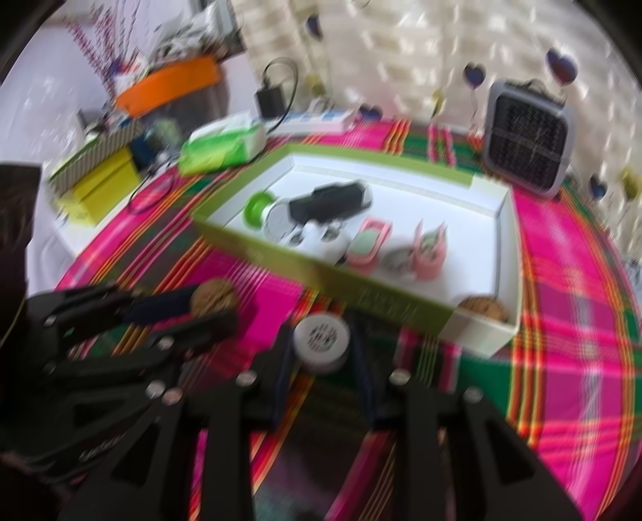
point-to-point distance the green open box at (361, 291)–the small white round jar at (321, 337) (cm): 4
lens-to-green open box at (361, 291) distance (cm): 13
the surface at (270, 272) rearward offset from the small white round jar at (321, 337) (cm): 7
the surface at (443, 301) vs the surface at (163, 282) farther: surface at (163, 282)
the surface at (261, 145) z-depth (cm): 33
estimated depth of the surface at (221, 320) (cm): 12
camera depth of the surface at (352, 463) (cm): 9
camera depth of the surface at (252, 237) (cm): 15
